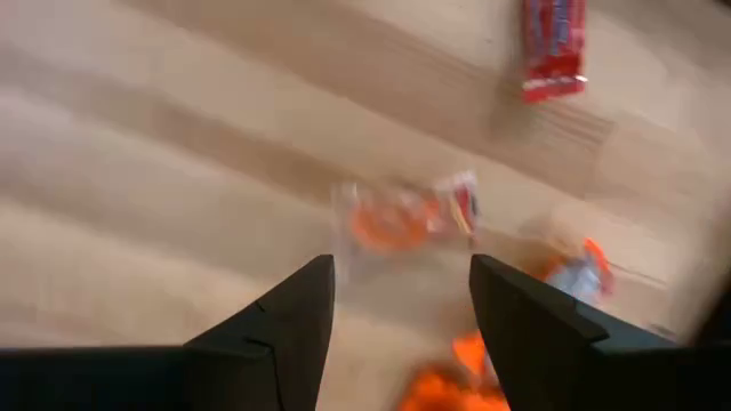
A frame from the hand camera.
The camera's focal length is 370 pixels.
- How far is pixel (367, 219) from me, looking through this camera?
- 16 centimeters.
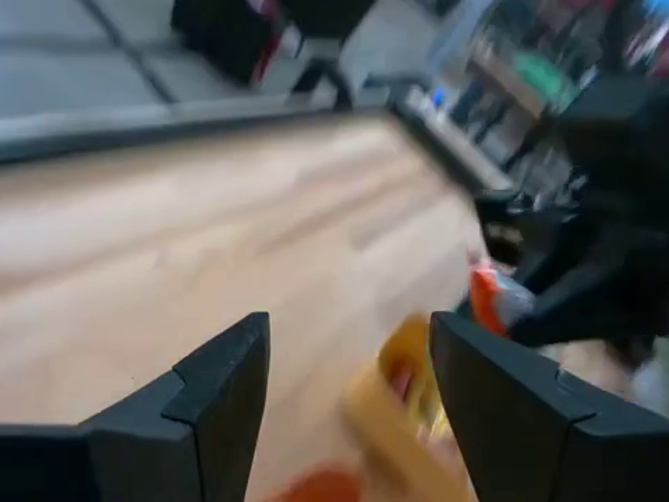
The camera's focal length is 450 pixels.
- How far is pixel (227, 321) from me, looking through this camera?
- 35 centimeters.
